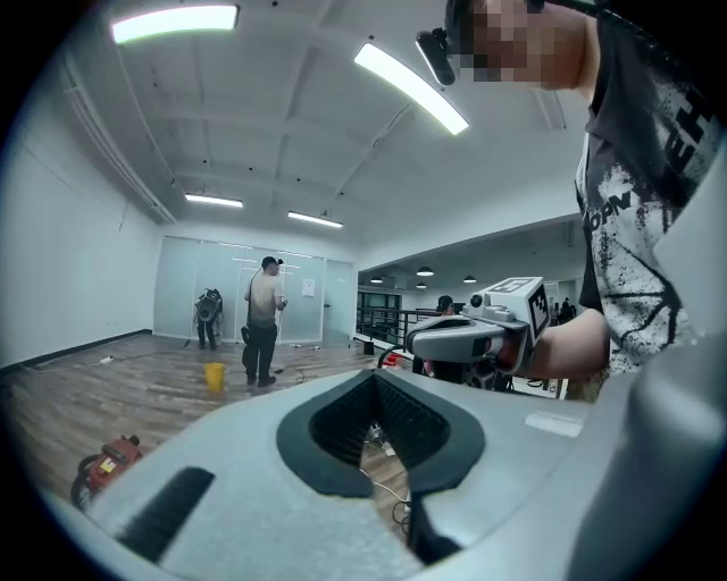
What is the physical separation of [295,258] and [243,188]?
7.595 ft

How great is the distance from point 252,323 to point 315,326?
297.6 centimetres

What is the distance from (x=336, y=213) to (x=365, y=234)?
1.208m

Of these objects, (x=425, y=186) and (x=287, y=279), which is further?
(x=287, y=279)

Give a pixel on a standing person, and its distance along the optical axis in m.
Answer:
[264,321], 1.962 m

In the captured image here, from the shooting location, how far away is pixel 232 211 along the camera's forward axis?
12.163ft

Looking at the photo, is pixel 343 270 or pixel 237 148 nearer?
pixel 237 148

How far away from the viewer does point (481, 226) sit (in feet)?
7.585

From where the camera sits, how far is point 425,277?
18.808 feet

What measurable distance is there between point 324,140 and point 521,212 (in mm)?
3419

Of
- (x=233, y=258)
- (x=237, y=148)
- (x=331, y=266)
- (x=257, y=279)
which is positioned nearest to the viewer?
(x=257, y=279)

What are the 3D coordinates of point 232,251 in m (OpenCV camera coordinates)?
(-3.552, -0.937, 3.725)

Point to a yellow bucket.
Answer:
[215,377]

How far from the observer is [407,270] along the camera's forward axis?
216.00 inches

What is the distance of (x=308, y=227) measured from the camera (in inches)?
191.36

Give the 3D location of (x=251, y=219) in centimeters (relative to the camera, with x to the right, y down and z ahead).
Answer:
(-322.2, -186.8, 400.0)

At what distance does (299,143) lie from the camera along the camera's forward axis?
8.253ft

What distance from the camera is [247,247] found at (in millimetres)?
3941

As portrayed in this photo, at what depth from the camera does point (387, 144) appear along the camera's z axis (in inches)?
99.86
